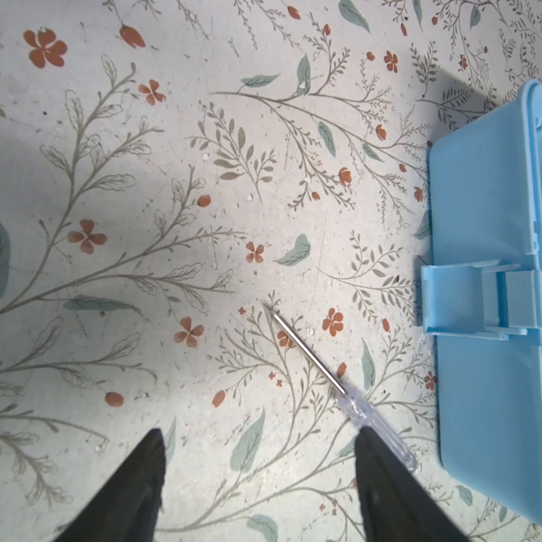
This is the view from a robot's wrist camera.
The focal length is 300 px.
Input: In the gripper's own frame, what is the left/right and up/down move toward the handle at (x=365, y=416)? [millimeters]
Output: 71 millimeters to the right, 79 millimeters down
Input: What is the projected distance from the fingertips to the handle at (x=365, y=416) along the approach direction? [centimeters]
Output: 7.4 centimeters
